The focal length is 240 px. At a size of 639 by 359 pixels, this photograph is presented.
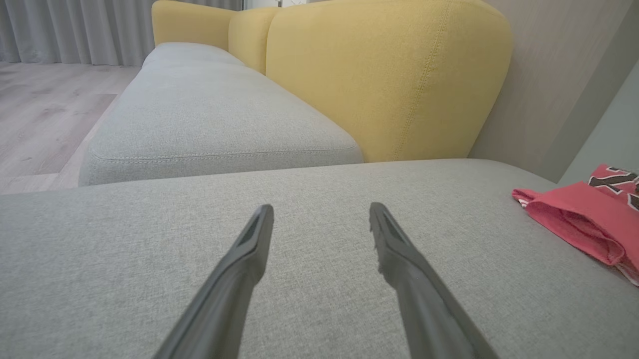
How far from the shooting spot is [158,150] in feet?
1.316

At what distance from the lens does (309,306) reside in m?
0.156

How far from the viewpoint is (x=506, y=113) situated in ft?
2.070

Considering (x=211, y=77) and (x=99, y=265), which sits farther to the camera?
(x=211, y=77)

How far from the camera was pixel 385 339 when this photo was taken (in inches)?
5.70

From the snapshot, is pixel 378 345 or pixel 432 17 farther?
pixel 432 17

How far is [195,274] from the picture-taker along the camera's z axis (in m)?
0.164

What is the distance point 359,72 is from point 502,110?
397mm

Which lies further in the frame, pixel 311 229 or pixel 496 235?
pixel 496 235

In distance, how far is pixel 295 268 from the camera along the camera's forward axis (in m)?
0.180

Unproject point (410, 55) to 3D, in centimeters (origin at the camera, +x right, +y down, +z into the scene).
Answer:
(19.2, -28.9, 51.1)

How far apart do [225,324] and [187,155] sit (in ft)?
1.379

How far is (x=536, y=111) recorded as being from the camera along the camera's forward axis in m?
0.579

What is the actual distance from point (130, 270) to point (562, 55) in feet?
2.797

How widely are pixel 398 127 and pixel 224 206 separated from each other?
1.524 feet

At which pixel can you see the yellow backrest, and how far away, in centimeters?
[390, 75], 56.1 centimeters

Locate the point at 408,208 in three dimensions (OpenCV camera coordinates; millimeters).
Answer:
(100, 20, 274)

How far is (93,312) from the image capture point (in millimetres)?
133
